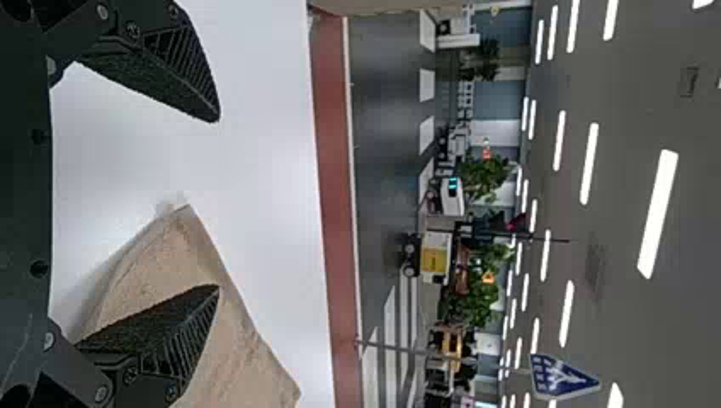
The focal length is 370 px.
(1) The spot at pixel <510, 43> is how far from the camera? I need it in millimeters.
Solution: 12966 mm
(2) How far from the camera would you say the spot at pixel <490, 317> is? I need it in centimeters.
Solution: 1032.1 cm
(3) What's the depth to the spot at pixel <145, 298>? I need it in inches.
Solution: 9.7 in
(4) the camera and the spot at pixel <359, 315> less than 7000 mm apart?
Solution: Yes
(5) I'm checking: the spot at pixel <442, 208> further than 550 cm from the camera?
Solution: Yes
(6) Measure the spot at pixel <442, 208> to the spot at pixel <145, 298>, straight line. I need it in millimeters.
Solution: 7339 mm
